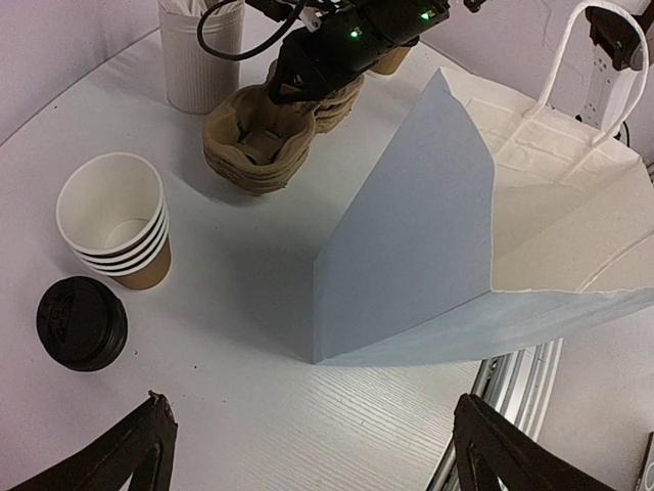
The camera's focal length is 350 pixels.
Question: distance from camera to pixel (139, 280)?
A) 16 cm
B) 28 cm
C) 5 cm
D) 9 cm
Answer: B)

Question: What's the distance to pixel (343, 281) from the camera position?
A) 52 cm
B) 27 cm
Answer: B)

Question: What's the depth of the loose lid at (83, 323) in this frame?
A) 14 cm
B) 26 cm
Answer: B)

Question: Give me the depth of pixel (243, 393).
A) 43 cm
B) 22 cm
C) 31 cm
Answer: C)

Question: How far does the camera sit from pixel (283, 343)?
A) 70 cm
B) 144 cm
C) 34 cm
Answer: C)

